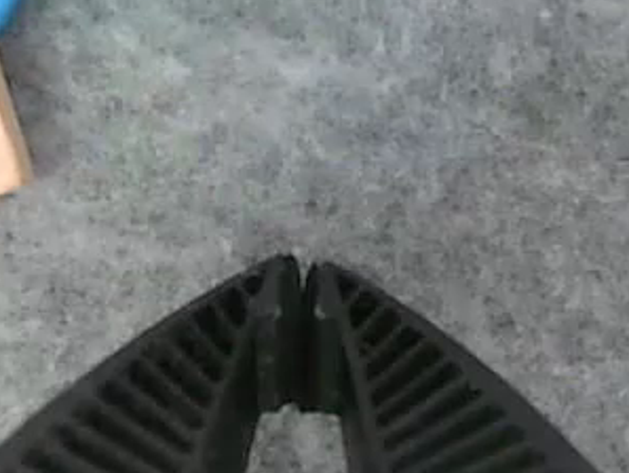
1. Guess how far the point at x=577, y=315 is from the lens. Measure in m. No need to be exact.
about 0.15 m
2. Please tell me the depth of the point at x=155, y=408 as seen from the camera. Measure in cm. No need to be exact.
about 10 cm
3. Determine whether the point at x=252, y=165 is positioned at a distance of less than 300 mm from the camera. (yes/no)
yes
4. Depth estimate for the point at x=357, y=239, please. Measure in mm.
about 139 mm
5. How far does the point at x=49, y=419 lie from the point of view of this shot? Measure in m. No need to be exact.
about 0.10 m
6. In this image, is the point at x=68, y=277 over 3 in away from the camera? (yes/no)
yes
